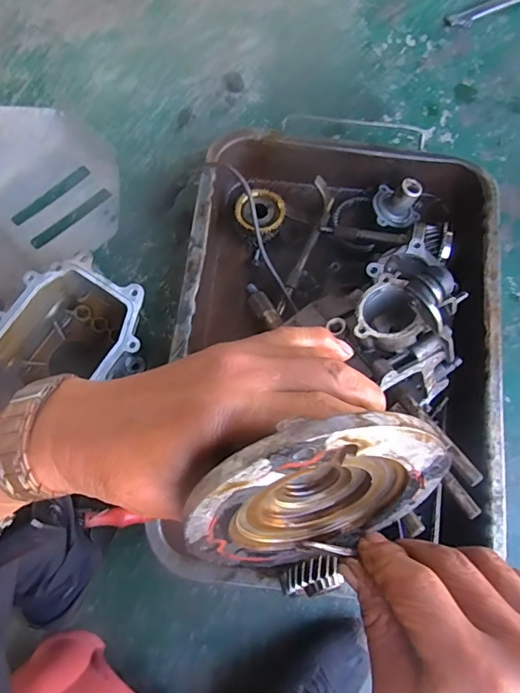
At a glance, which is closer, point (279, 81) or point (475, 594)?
point (475, 594)

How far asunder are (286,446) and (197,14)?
100.4 cm

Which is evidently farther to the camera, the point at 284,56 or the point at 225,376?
the point at 284,56

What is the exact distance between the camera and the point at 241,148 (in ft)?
2.364

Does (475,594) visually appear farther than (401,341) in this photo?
No

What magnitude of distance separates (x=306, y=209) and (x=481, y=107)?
14.99 inches

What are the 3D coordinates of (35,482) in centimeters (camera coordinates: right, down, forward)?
(-9.8, 6.0, 21.0)

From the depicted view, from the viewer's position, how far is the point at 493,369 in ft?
2.087

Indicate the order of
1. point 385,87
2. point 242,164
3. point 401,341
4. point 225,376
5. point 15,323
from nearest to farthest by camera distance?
point 225,376 → point 401,341 → point 15,323 → point 242,164 → point 385,87

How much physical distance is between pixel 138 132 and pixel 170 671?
83.6 centimetres

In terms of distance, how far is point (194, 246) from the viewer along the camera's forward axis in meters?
0.666

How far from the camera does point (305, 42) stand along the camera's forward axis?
35.47 inches

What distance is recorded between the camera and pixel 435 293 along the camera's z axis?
44.3cm

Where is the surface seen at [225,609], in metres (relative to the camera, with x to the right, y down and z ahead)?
(-0.047, 0.359, 0.651)

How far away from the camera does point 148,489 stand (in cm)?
20.0

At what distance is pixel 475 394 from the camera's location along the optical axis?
64.3 centimetres

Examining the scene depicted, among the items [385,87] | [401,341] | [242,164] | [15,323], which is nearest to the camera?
[401,341]

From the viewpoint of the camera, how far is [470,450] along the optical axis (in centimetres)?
63.2

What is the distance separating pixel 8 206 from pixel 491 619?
2.749 feet

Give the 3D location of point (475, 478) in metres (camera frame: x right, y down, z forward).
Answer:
(0.214, 0.131, 0.475)

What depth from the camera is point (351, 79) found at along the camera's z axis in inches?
34.45

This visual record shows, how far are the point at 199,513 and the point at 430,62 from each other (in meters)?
0.985

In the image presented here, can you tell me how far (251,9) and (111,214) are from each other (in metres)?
0.512
